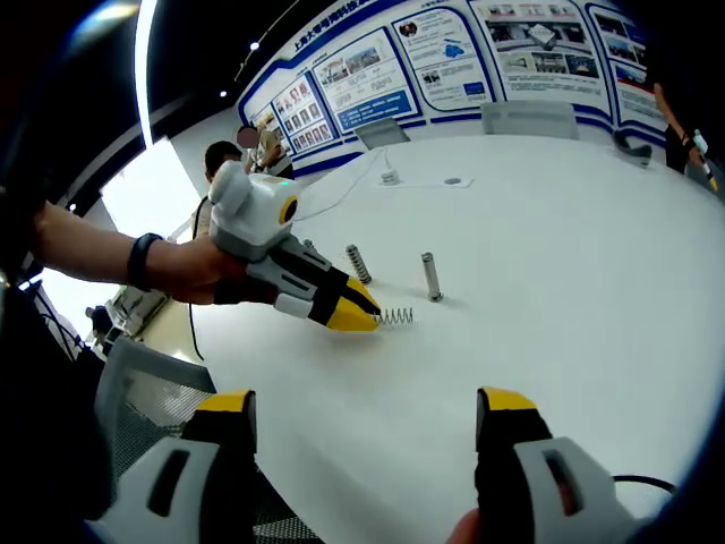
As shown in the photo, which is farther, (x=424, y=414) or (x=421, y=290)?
(x=421, y=290)

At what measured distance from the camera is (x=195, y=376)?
0.932ft

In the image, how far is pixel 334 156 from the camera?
3.018 metres

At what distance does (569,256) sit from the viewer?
8.58 inches

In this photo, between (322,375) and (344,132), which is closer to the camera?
(322,375)

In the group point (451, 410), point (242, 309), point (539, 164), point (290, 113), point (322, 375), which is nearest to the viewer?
point (451, 410)

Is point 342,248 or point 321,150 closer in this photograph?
point 342,248

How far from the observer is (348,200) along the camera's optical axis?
0.617 m

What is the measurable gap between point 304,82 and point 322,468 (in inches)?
139.72

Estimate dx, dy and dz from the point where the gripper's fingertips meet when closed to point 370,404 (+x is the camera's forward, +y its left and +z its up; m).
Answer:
(0.066, 0.001, -0.047)

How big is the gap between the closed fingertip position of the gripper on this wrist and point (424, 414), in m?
0.075

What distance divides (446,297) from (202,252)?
0.254 m

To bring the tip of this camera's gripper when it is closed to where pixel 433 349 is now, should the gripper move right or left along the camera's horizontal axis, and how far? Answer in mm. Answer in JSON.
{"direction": "right", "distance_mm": 58}

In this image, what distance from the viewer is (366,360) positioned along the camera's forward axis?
228 millimetres

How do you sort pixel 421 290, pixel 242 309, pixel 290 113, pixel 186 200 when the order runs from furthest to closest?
pixel 186 200
pixel 290 113
pixel 242 309
pixel 421 290

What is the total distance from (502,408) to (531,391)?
0.344ft

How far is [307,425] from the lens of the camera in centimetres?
19.1

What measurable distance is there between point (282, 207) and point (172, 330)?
3.229 meters

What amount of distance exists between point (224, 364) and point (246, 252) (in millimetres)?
222

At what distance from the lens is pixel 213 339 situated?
1.177 ft

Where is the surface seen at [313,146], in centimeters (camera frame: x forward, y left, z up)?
(309.5, 80.7, 199.8)

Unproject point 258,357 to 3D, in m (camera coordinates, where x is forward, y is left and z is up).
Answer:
(0.285, 0.145, -0.103)

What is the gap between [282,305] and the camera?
7.51 inches

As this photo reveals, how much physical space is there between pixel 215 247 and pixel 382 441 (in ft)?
0.723

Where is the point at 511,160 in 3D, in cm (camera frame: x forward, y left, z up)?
(49.7, -38.8, 32.4)

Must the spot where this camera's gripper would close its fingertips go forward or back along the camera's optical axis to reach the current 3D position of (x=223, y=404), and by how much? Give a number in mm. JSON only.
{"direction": "back", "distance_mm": 41}

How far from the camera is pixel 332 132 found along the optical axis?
8.844 feet
